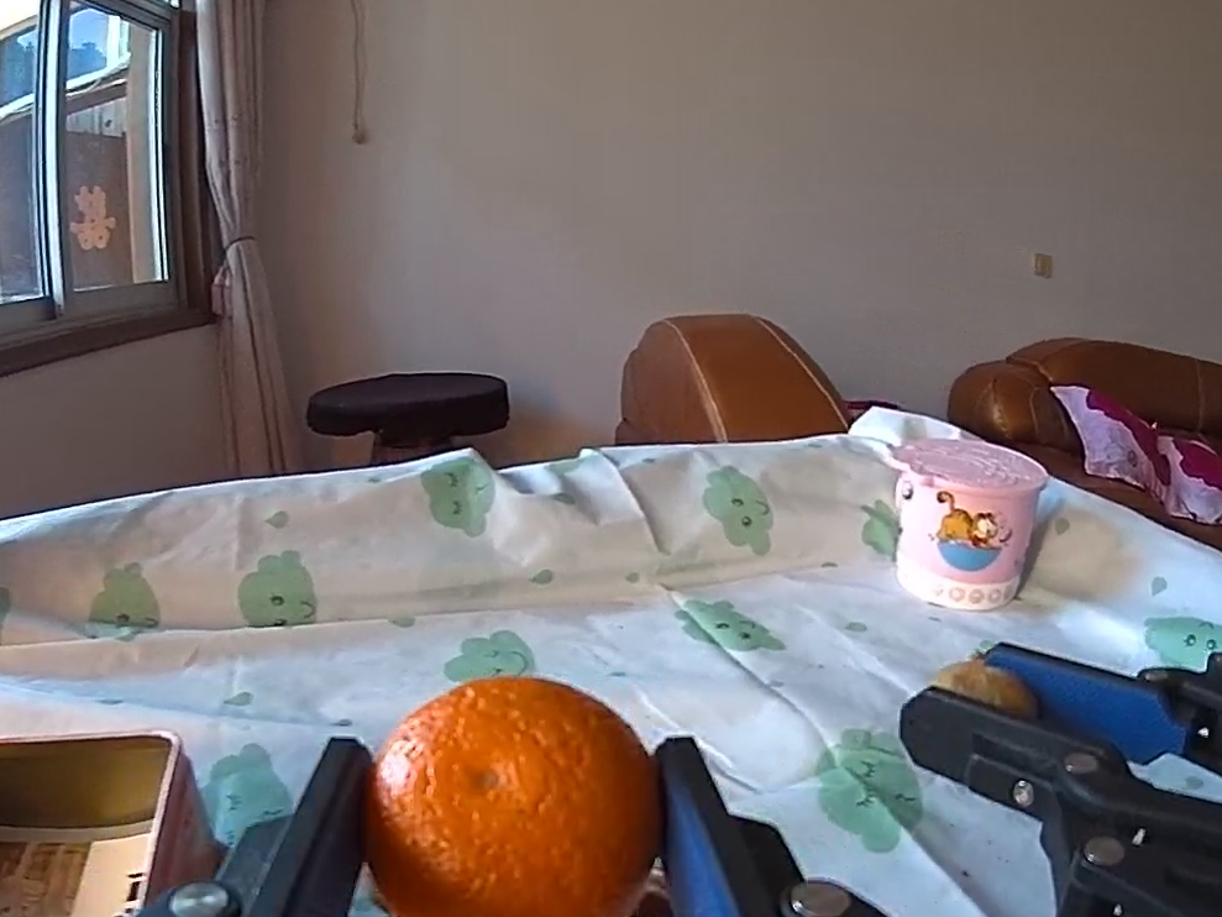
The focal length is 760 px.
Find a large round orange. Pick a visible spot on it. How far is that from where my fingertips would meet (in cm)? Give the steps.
Where the fingertips would meet: at (508, 762), depth ~ 13.1 cm
Large round orange: at (514, 803), depth ~ 9.8 cm
Ahead = object depth - fingertip depth = 9.8 - 13.1 = -3.3 cm
Right of the fingertips ~ 0.1 cm
Down from the fingertips ~ -0.3 cm
Total distance = sqrt(ahead**2 + right**2 + down**2) = sqrt((-3.3)**2 + 0.1**2 + (-0.3)**2) = 3.3 cm
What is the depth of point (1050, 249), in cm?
208.4
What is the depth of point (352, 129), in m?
2.220
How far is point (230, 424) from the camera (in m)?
2.282
